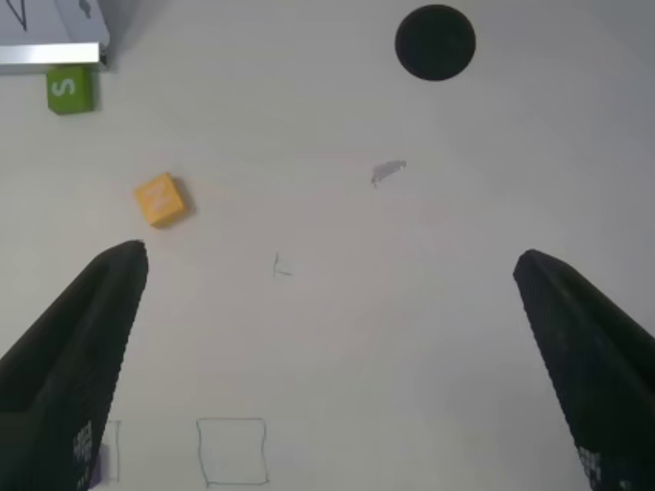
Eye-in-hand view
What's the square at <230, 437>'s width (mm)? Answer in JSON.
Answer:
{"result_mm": 46}
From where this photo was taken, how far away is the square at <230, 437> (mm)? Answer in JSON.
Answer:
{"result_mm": 364}
